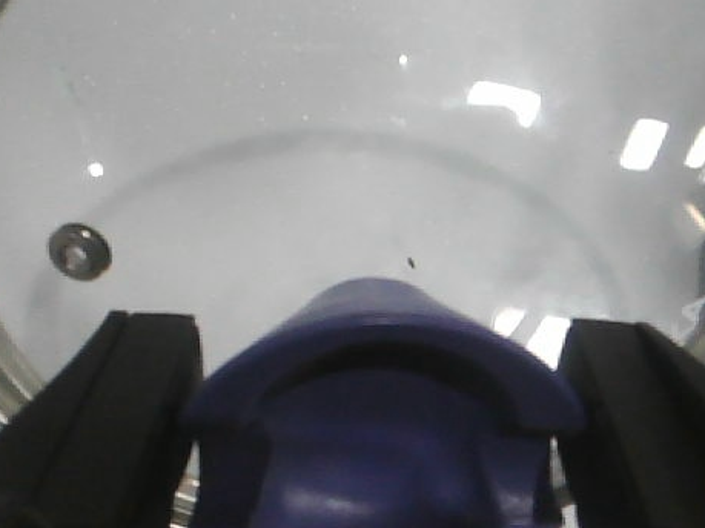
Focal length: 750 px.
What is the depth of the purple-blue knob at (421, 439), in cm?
9.6
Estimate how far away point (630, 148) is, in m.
0.216
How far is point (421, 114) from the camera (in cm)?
20.9
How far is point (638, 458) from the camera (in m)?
0.085
